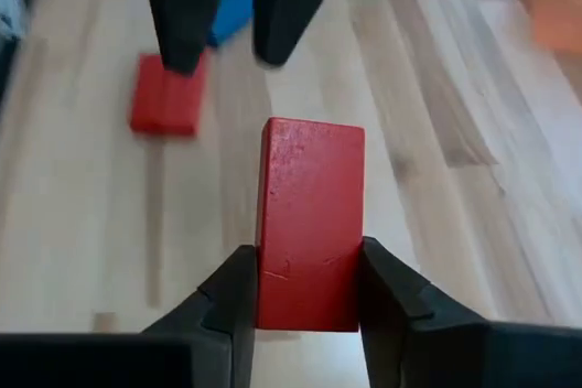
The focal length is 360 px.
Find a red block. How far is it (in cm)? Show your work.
Position in the image: (312, 170)
Edge pixels: (305, 330), (313, 122)
Size in the image = √((313 - 305)² + (330 - 122)²) = 208 px
Real size ≈ 6.1 cm
Depth = focal length · real size / size in the image = 360 · 6.1 / 208 = 10.6 cm
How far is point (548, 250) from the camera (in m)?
0.25
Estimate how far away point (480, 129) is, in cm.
29.5
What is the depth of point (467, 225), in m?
0.26
